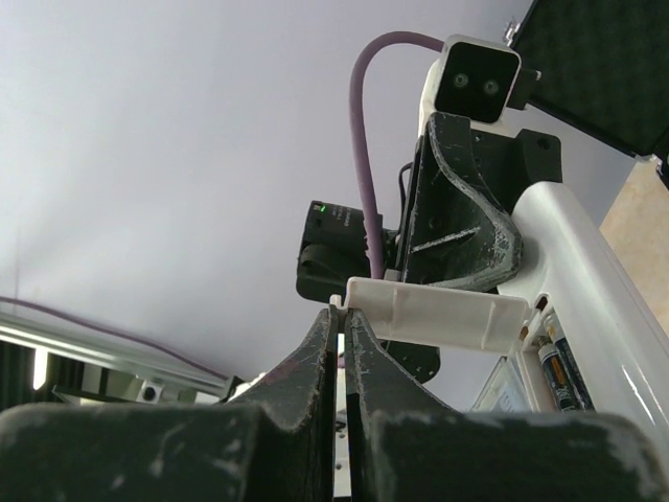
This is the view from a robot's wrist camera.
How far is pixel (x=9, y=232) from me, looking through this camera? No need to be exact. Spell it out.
twenty-nine inches

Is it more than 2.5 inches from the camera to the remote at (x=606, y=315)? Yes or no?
yes

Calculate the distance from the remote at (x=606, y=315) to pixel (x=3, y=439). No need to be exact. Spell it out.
five inches

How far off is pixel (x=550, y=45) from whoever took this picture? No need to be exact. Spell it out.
twenty inches

